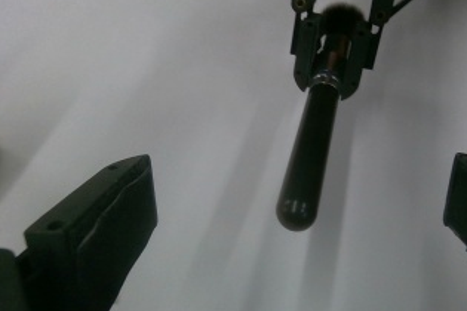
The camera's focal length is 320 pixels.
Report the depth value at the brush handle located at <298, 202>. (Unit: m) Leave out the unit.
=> 0.121
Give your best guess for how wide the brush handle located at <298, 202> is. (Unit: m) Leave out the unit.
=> 0.014
